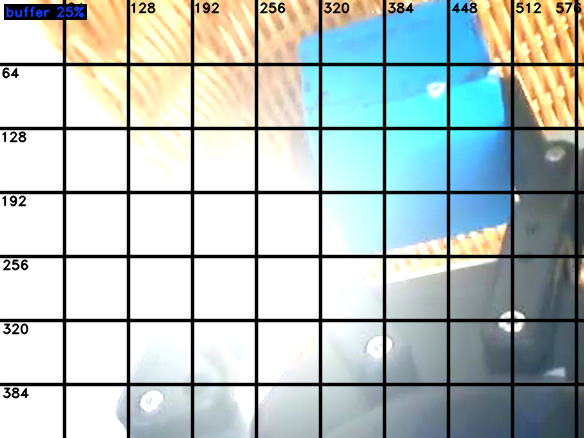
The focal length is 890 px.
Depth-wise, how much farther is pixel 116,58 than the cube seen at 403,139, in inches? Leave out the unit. 3.3
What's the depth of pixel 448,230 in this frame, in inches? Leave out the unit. 8.5
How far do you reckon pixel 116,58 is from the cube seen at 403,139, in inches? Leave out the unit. 4.7
